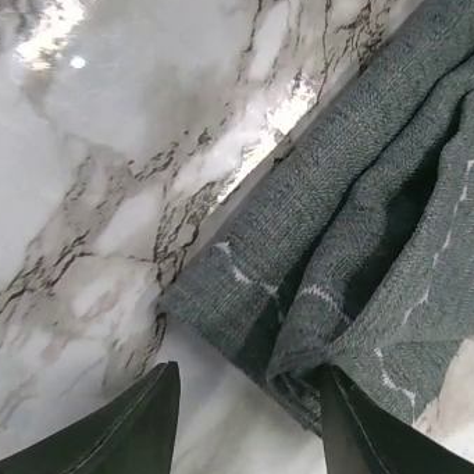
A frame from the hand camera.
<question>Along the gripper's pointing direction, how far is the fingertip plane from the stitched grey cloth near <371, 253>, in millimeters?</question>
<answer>36</answer>
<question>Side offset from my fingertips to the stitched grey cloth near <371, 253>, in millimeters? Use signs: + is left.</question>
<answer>-36</answer>
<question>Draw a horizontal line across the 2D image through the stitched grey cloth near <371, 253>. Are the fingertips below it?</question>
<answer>yes</answer>
